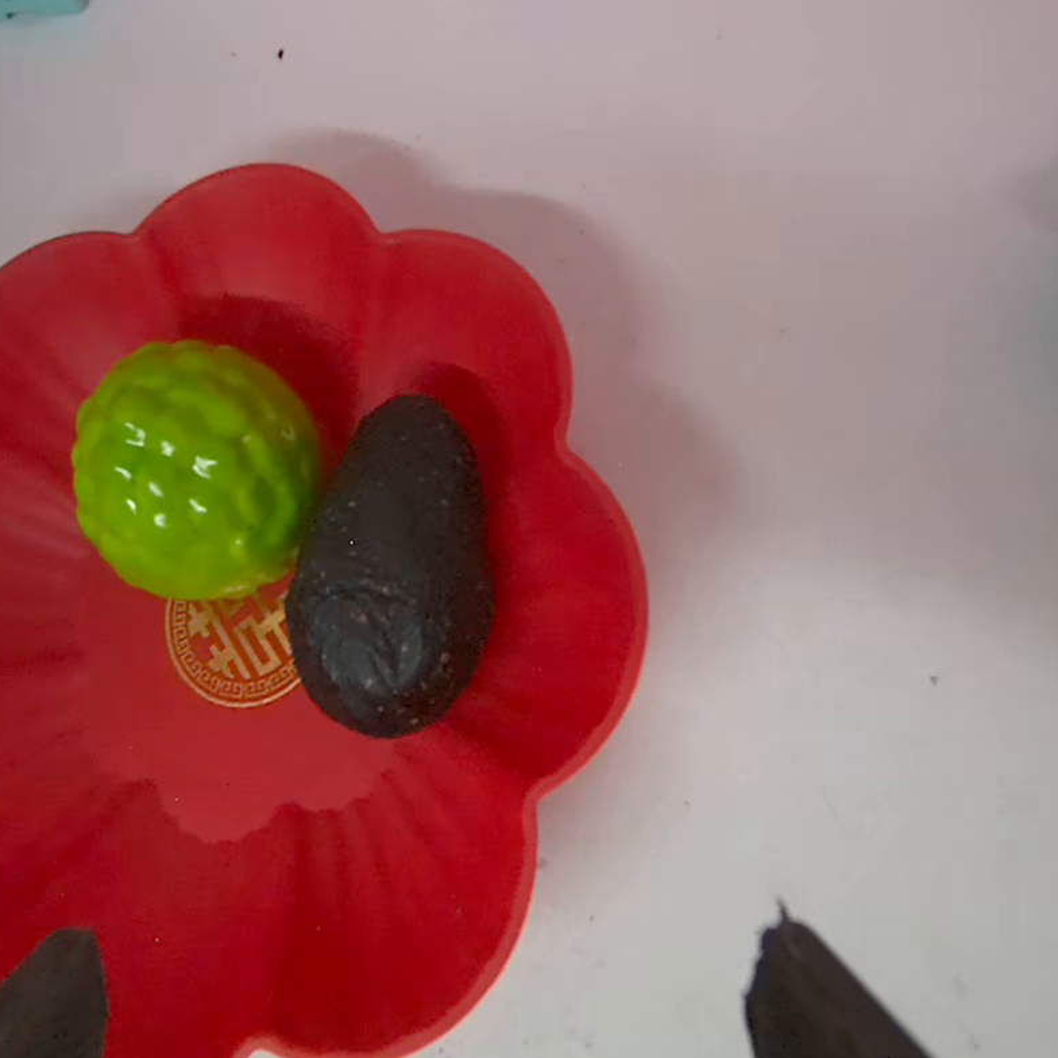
Seen from in front of a backlit sign showing this photo, does the blackish avocado @ <392, 593> appear to the right or left of the bumpy green ball @ <195, 436>?
a: left
b: right
b: right
If the arm picks up objects in order from the left of the image to the right, which does it grab first, the bumpy green ball @ <195, 436> or the blackish avocado @ <392, 593>?
a: the blackish avocado
b: the bumpy green ball
b: the bumpy green ball
Which way should the fruit bowl @ <87, 761> slide to reach the farther side edge of the photo, right or left?
a: right
b: left
a: right
